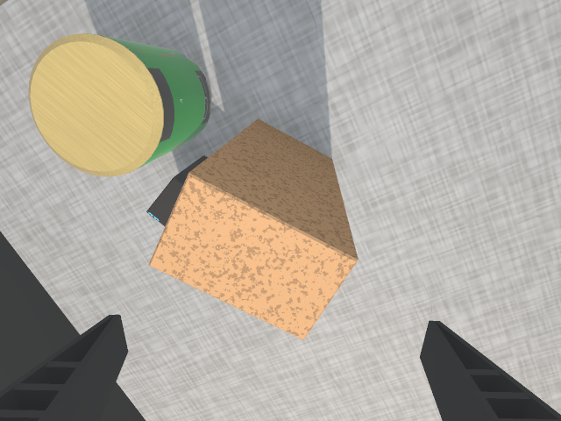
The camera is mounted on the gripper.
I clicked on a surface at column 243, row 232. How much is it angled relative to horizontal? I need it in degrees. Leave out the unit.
0
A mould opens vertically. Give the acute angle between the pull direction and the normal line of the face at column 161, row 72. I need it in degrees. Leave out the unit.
90
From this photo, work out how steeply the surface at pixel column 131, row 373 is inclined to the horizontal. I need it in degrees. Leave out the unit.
0
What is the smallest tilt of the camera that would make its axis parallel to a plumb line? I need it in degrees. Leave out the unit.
20
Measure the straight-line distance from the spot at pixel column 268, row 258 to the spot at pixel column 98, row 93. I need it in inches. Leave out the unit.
5.1
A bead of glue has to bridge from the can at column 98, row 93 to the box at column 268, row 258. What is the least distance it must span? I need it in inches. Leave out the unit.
1.4
